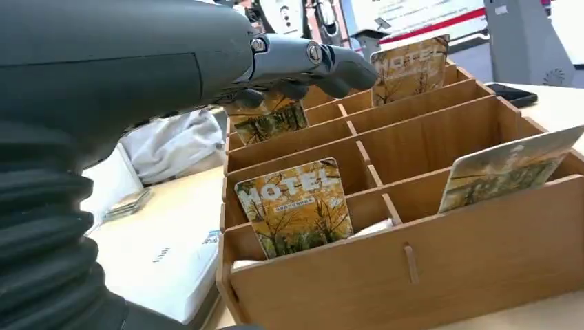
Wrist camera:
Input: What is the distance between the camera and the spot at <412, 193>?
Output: 0.178 meters
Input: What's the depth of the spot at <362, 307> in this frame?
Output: 0.171 meters
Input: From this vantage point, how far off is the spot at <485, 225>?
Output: 0.155 meters
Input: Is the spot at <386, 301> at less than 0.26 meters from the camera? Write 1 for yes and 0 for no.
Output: 1
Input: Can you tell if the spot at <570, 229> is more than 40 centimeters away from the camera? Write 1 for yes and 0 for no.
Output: 0
